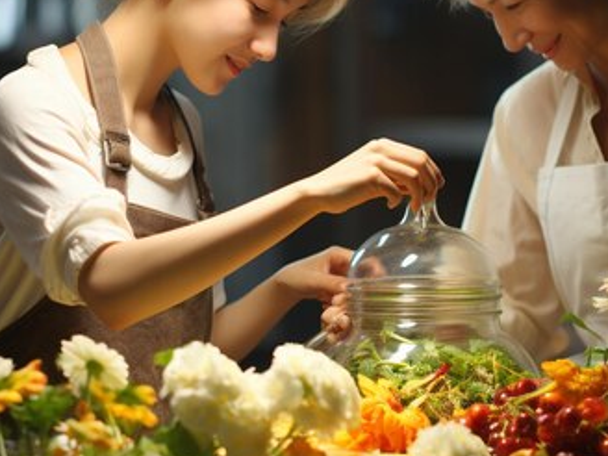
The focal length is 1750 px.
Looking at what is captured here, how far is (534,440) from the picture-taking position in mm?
1886

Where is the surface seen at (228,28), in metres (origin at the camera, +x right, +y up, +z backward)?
(-0.10, 0.27, -2.39)

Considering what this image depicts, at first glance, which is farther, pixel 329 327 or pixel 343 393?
pixel 329 327

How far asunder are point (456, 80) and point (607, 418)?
12.5 feet

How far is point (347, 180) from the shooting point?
211 centimetres

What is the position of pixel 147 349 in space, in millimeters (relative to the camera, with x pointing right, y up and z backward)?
(-221, -172, -2489)

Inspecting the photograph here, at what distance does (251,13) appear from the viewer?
2.40m

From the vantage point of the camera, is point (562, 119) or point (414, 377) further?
point (562, 119)

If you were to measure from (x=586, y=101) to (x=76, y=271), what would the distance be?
1.15m

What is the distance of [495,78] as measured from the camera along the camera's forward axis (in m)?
5.61

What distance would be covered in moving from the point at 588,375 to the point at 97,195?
0.64 meters

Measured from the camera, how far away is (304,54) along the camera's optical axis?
214 inches

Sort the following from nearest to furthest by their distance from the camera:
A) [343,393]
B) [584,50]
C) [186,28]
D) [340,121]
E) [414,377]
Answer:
[343,393], [414,377], [186,28], [584,50], [340,121]

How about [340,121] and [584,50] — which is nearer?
[584,50]

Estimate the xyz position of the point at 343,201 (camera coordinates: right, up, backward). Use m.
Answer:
(0.05, 0.03, -2.12)

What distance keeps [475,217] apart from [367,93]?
245 centimetres

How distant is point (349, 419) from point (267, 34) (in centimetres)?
88

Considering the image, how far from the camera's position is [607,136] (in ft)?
9.72

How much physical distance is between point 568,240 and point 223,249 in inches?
38.2

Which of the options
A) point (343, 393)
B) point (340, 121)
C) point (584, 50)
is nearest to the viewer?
point (343, 393)

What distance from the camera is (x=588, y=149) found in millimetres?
2941

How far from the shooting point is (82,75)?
2.45m

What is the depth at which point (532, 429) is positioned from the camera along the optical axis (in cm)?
189
